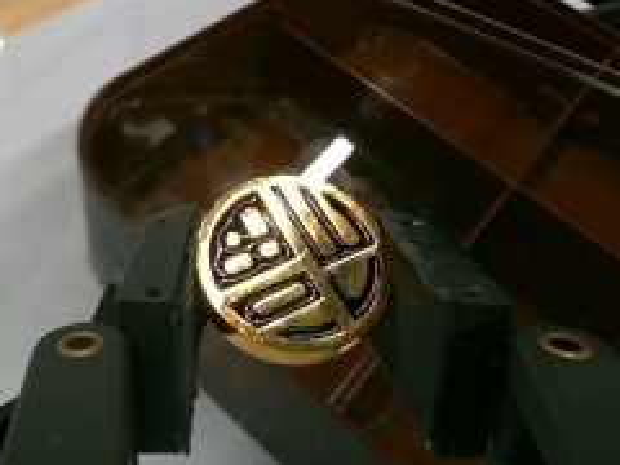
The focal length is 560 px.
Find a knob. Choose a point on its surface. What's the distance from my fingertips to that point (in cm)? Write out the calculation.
Where the fingertips would meet: at (285, 259), depth ≈ 11.4 cm
Knob: at (290, 267), depth ≈ 8.9 cm
Forward = object depth - fingertip depth = 8.9 - 11.4 = -2.5 cm
Right of the fingertips ≈ -0.1 cm
Down from the fingertips ≈ 0.0 cm
Total distance = sqrt(forward^2 + right^2 + down^2) = sqrt((-2.5)^2 + (-0.1)^2 + 0.0^2) = 2.5 cm
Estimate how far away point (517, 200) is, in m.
0.229
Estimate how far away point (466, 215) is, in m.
0.250
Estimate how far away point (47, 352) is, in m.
0.066
